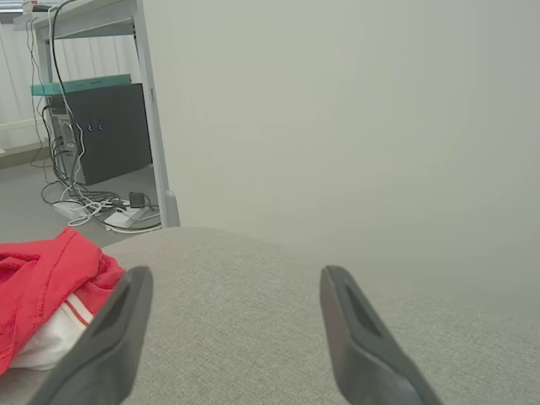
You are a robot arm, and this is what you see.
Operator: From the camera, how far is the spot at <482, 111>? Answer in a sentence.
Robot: It's about 60.2cm away.
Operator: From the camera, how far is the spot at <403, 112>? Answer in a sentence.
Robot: It's about 66.8cm away.
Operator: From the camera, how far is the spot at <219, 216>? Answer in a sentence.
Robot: It's about 99.9cm away.
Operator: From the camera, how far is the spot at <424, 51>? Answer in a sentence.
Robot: It's about 62.9cm away.
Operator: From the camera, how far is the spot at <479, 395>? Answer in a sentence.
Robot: It's about 24.9cm away.
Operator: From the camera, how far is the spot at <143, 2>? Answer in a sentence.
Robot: It's about 94.8cm away.
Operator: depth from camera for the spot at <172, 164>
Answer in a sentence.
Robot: I'd estimate 105.8cm.
